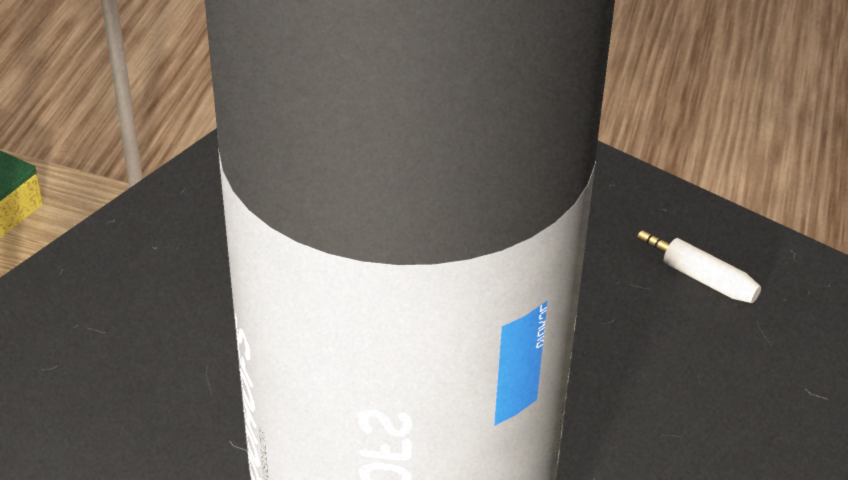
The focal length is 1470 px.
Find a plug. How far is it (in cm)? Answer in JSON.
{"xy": [706, 268], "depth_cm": 52.7}
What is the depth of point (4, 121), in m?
1.10
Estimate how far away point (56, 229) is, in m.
1.01
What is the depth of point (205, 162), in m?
0.58
